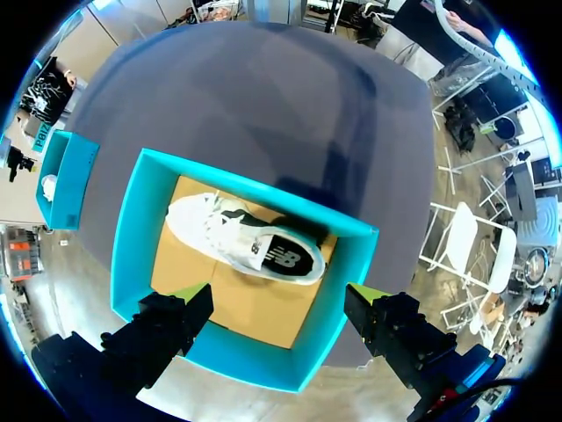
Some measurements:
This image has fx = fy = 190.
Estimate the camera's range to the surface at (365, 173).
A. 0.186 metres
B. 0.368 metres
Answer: B. 0.368 metres
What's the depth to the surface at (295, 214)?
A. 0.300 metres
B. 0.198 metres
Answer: A. 0.300 metres
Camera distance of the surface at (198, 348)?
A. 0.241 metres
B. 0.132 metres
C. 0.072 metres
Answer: A. 0.241 metres
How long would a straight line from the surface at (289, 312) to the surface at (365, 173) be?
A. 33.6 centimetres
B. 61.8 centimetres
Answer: A. 33.6 centimetres
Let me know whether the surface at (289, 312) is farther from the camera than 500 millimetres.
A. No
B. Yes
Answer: A. No
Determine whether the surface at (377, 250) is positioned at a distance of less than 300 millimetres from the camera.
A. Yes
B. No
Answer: B. No
